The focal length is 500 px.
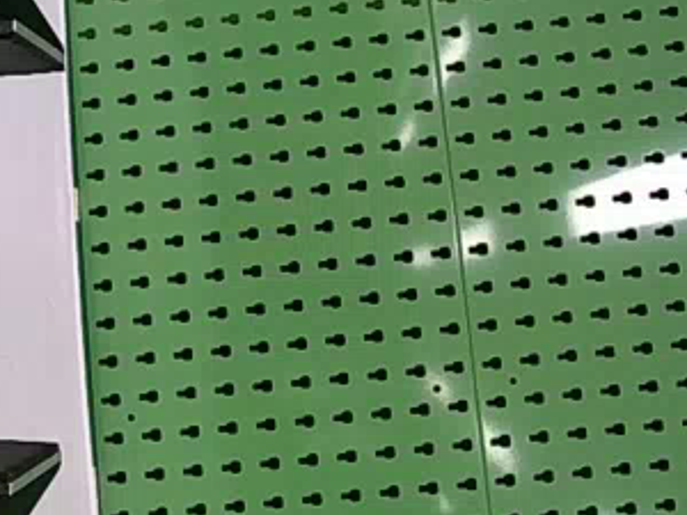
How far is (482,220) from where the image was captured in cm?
69.2

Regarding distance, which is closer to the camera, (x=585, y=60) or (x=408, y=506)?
(x=408, y=506)

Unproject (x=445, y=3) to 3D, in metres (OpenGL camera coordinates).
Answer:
(0.141, 0.356, -0.702)

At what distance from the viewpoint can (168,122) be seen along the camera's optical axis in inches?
26.22

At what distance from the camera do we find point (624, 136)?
28.02 inches

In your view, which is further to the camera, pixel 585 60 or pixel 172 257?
pixel 585 60

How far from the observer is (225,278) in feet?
2.18

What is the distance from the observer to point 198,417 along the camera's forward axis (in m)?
0.65

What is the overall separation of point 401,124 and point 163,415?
0.51 meters

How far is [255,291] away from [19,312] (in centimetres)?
28.2

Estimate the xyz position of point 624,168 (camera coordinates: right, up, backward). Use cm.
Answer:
(38.3, 12.3, -70.9)

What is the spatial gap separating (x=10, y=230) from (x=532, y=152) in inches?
25.77

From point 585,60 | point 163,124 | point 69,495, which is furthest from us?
point 585,60

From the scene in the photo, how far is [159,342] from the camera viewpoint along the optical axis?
2.148 ft

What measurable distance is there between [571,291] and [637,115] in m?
0.26

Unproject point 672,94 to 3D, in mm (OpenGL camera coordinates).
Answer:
(453, 225, -719)

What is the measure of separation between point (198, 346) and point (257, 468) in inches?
7.13

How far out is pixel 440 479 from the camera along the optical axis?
671mm

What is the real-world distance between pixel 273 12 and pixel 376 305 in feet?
1.42

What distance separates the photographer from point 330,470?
2.172 feet

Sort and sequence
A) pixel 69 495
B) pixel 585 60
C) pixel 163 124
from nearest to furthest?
pixel 69 495 → pixel 163 124 → pixel 585 60

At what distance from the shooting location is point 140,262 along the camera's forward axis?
657mm
